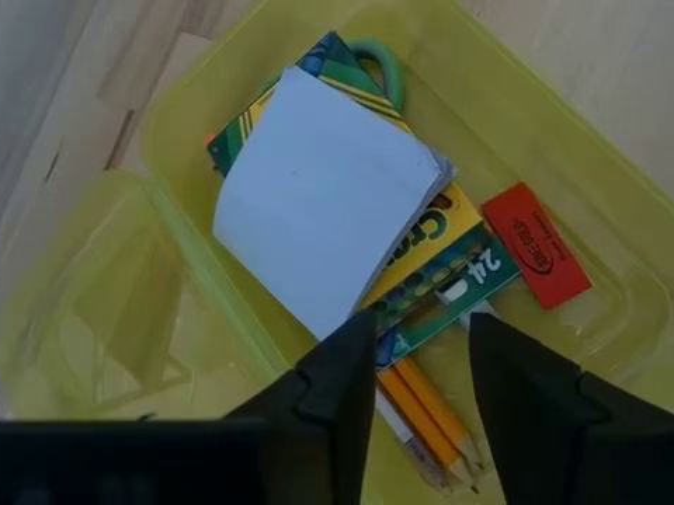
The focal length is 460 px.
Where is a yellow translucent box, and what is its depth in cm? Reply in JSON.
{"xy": [664, 239], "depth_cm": 18.8}
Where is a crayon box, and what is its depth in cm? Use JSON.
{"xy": [433, 267], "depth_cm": 16.7}
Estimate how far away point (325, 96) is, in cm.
17.3
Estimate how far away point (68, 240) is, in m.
0.265
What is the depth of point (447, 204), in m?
0.161
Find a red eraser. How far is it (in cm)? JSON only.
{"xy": [537, 244], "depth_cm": 17.9}
